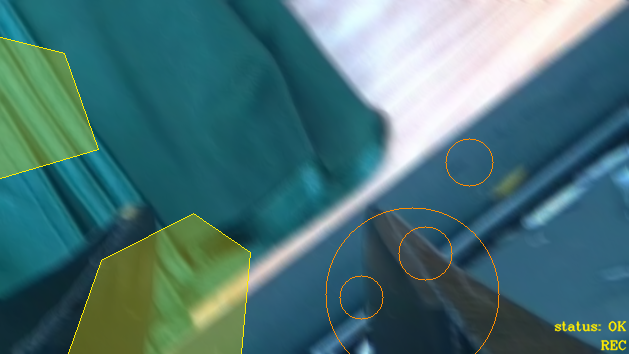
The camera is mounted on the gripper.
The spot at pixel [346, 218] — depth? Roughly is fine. 10 in.
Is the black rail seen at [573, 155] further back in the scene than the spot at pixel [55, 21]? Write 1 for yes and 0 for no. 1
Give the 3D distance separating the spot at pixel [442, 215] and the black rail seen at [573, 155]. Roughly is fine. 2 in.
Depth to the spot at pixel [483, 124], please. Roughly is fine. 10 in.
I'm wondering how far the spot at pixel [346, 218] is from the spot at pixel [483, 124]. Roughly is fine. 2 in.
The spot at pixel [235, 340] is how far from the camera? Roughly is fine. 10 in.
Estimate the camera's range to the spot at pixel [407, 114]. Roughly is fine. 10 in.
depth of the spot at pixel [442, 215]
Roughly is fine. 10 in.
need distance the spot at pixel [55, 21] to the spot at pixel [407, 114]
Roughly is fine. 5 in.
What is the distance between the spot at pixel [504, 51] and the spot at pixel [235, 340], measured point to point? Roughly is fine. 5 in.
